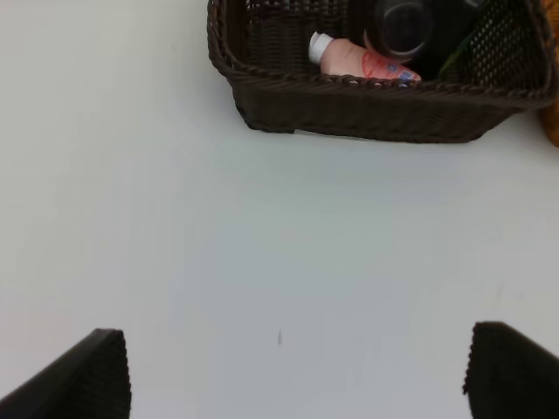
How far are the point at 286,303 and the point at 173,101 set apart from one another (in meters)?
0.217

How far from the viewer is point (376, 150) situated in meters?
0.507

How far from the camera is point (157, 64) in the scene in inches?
20.25

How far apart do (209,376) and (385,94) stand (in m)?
0.251

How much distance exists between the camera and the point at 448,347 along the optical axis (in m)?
0.431

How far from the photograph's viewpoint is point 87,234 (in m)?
0.433

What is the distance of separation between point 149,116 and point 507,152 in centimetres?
34.5

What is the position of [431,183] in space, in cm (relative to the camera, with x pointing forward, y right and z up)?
(49.9, 14.4, 2.1)

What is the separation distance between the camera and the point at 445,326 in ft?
1.440

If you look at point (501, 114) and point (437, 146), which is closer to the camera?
point (501, 114)

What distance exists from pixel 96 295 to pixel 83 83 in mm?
204

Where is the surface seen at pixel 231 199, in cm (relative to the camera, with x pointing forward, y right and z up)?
(46.6, -4.2, 0.6)

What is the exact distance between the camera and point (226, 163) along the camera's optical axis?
1.574ft

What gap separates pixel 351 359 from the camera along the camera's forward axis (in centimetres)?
41.6

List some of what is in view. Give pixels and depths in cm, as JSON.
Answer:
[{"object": "purple cup", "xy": [403, 27], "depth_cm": 43.3}, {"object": "small pink bottle", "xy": [363, 60], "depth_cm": 47.8}, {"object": "dark brown basket", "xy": [367, 108], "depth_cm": 44.8}]

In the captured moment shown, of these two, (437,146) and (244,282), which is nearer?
(244,282)

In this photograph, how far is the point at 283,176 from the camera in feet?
1.582
